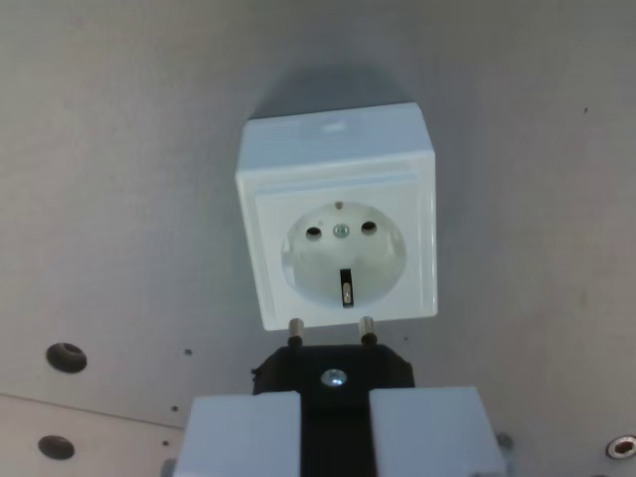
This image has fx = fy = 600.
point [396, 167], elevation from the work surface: 4.7cm
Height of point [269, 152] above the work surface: 3.4cm
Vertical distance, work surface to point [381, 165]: 4.6cm
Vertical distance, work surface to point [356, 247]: 3.4cm
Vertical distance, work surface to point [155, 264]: 0.0cm
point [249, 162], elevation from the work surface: 4.0cm
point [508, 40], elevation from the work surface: 0.0cm
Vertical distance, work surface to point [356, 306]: 5.0cm
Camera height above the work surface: 21.4cm
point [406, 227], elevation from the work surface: 5.0cm
